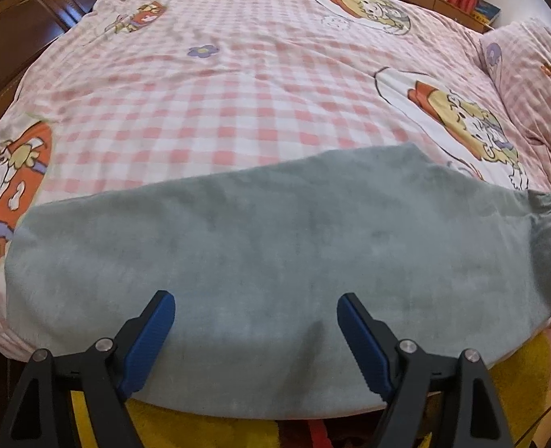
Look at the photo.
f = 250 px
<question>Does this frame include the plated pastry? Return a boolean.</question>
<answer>false</answer>
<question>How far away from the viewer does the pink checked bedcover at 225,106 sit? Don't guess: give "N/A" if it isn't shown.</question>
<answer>235 mm</answer>
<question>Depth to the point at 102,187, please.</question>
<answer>173 mm</answer>
